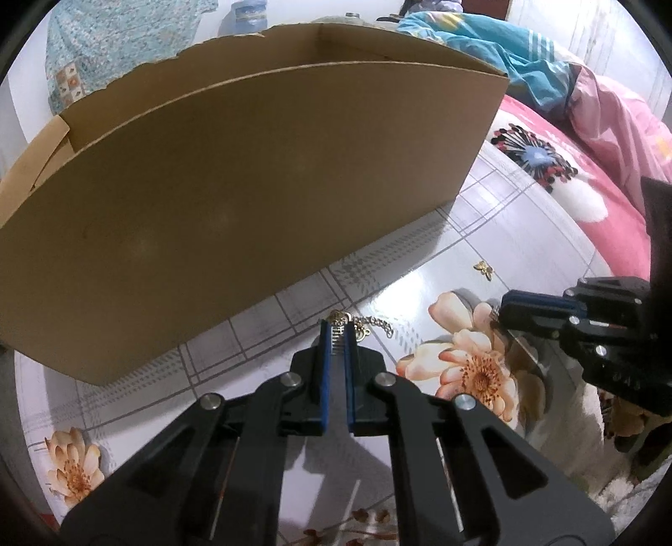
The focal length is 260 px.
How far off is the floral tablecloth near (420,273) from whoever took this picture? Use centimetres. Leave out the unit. 15.6
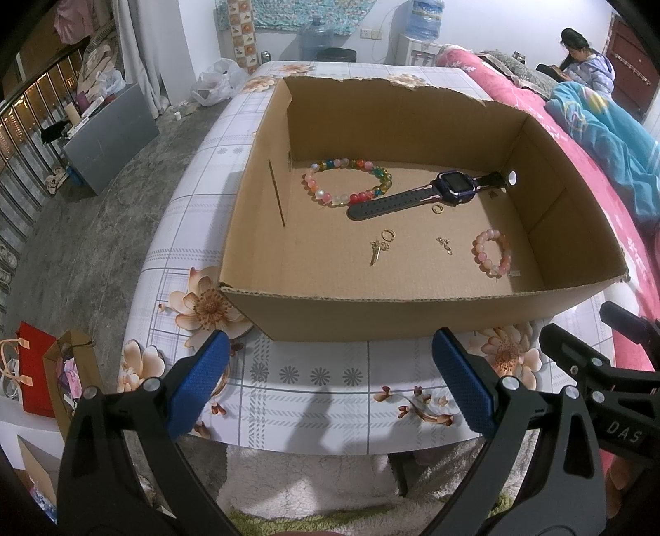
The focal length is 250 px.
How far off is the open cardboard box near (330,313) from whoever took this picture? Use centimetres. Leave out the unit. 11.7
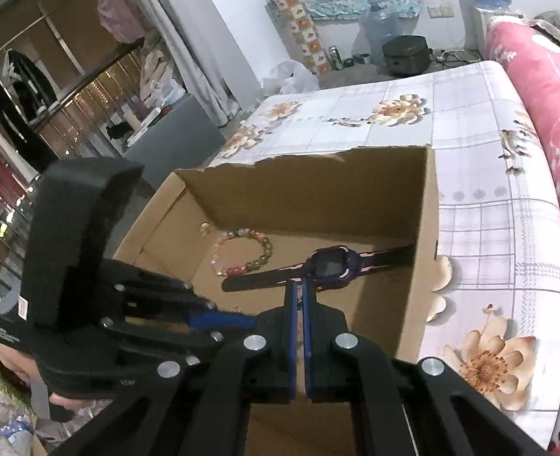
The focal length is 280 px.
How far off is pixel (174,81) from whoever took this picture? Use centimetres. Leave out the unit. 156.0
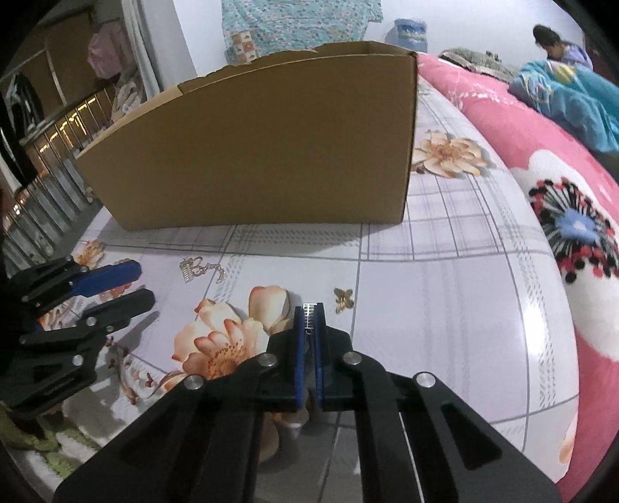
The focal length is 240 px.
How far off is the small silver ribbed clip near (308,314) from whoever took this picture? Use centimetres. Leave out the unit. 11.9
